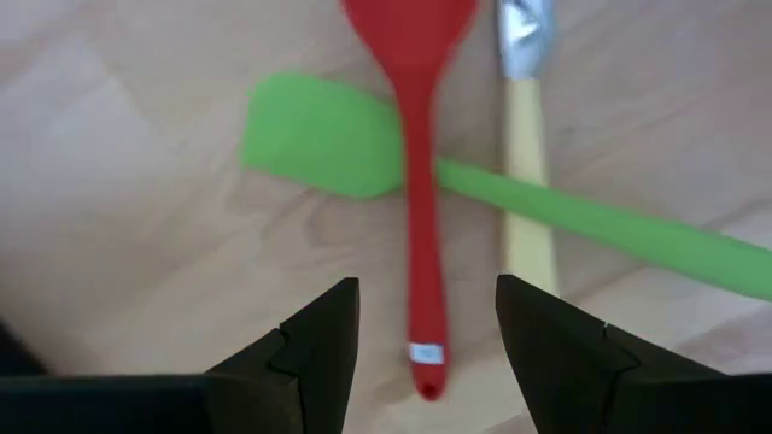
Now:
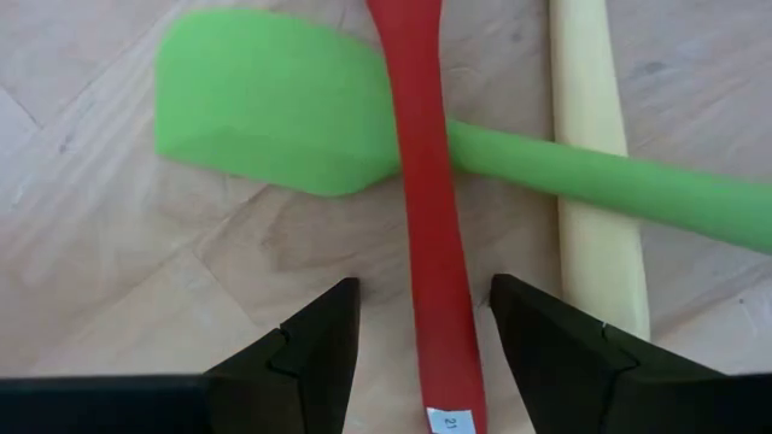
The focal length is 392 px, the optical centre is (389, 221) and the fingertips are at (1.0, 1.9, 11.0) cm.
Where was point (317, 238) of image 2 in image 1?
[343, 224]
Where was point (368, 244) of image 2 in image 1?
[376, 231]
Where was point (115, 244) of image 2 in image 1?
[204, 219]
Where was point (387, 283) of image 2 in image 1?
[387, 258]
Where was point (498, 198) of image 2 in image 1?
[465, 205]
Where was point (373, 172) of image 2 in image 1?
[384, 186]
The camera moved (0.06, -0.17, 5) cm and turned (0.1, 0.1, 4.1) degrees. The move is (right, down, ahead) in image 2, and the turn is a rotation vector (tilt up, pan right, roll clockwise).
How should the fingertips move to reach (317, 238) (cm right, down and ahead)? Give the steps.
Match in image 1: (343, 224)
Lens distortion: small
With the camera's turn undone = (343, 224) rotated by (-0.1, -0.1, -4.1) degrees = (343, 228)
Disparity in x = 343 - 317 = 26 px
Pixels from centre = 343 - 389 = -46 px
Depth = (focal length · move right - pixels from centre · move ahead) / disparity = (392 · 0.06 - (-46) · 5) / 26 = (23.52 - (-230)) / 26 = 253.52 / 26 = 9.8 cm
Right of the camera = (x - centre x) · depth / focal length = (317 - 389) · 9.8 / 392 = -1.8 cm
Down from the camera = (y - centre y) · depth / focal length = (238 - 221) · 9.8 / 392 = 0.4 cm
Offset = (right, down, depth) - fingertips = (-1.8, 0.4, 9.8) - (1.0, 1.9, 11.0) = (-2.8, -1.5, -1.2) cm
If I closed now, would that point be between the fingertips? no
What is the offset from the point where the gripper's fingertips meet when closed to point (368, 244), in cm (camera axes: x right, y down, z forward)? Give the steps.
Match in image 1: (376, 231)
Lens distortion: small, but the shift is too small to rely on once the turn is undone
Depth by eye ≈ 10.2 cm
Right of the camera = (x - centre x) · depth / focal length = (368 - 389) · 10.2 / 392 = -0.5 cm
Down from the camera = (y - centre y) · depth / focal length = (244 - 221) · 10.2 / 392 = 0.6 cm
Offset = (right, down, depth) - fingertips = (-0.5, 0.6, 10.2) - (1.0, 1.9, 11.0) = (-1.5, -1.3, -0.8) cm
If I closed now, would that point be between the fingertips? maybe
